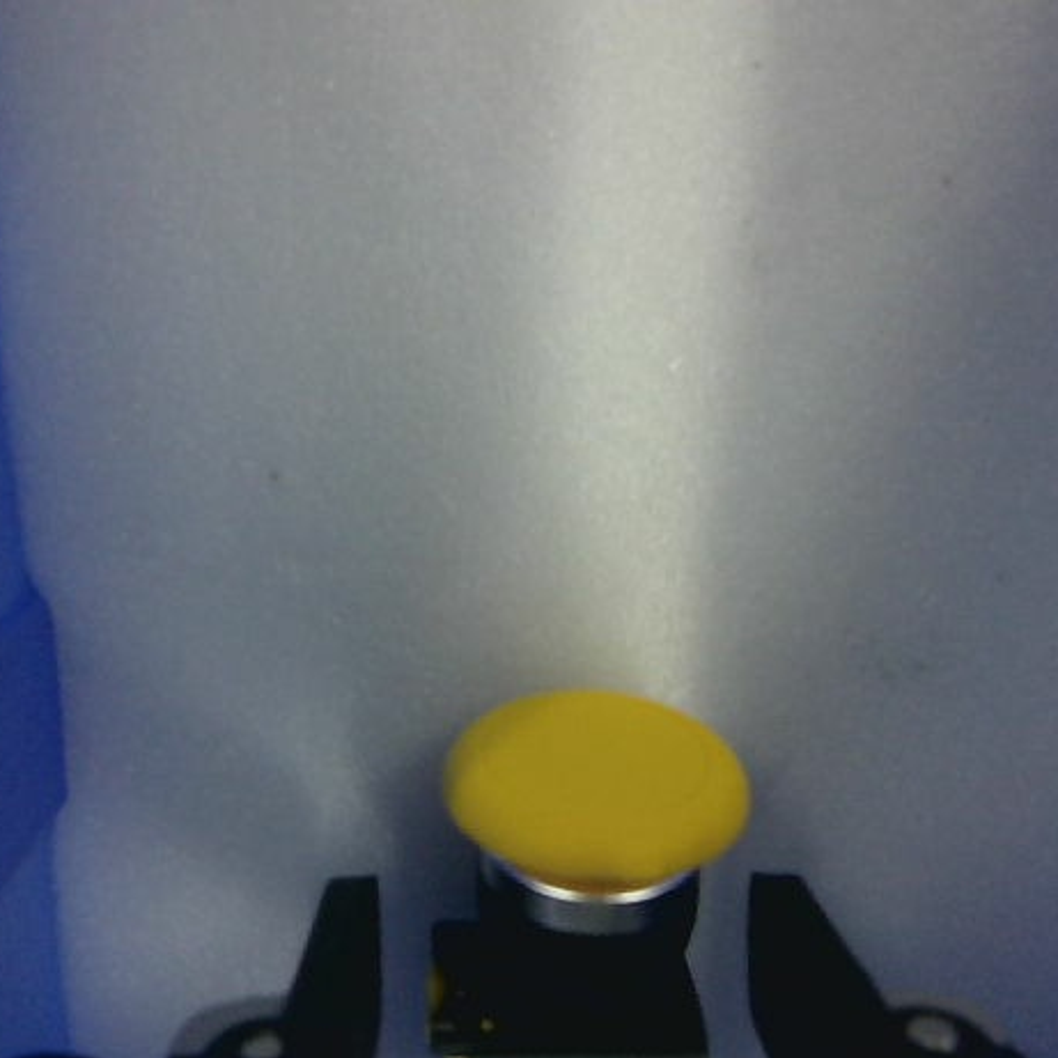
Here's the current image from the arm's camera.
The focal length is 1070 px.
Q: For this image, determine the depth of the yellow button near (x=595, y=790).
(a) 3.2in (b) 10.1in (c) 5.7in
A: c
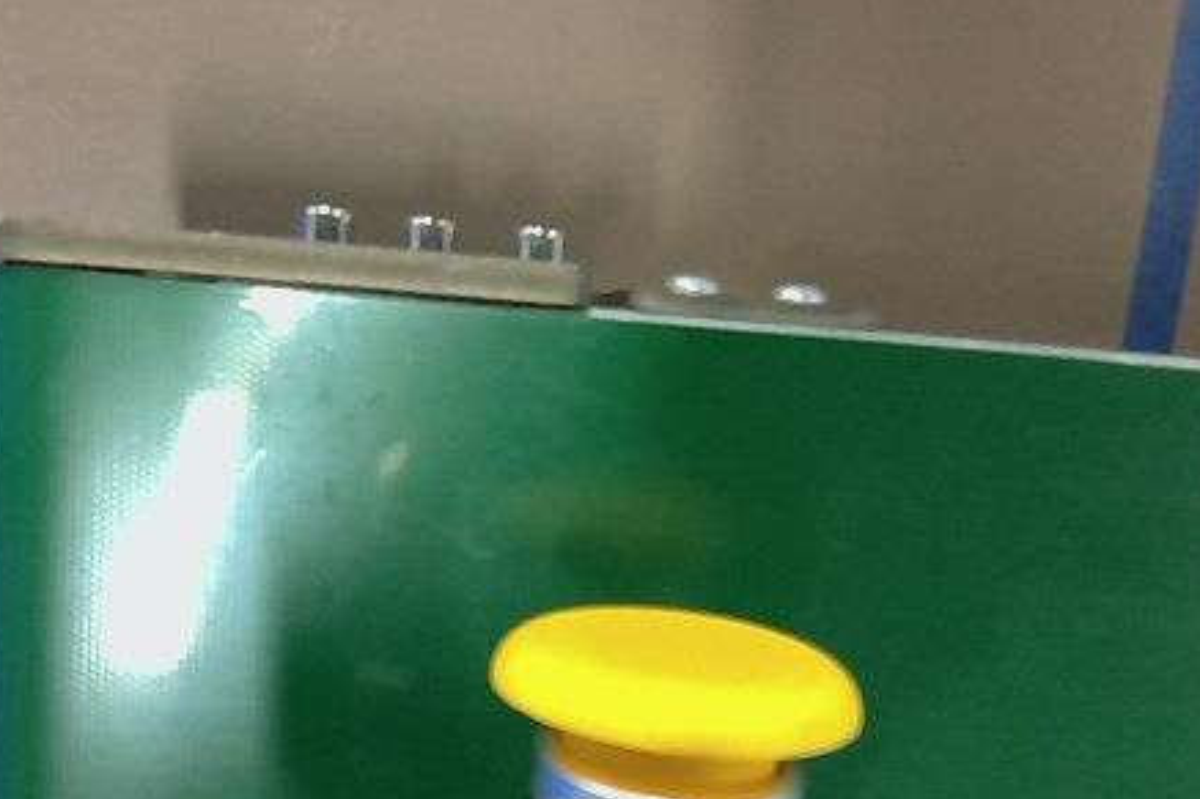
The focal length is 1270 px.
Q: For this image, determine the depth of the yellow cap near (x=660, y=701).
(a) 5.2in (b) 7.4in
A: a
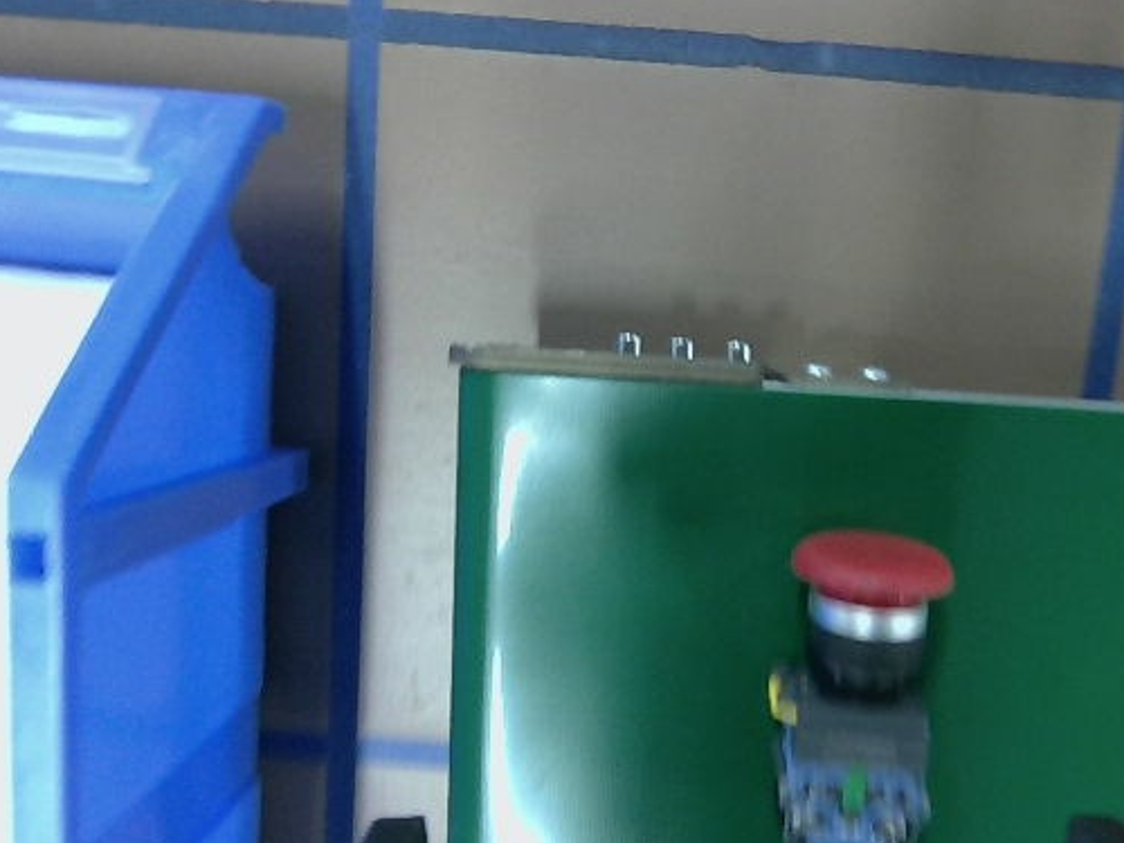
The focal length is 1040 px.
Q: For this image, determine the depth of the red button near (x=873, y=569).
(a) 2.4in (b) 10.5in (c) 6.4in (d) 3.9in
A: b
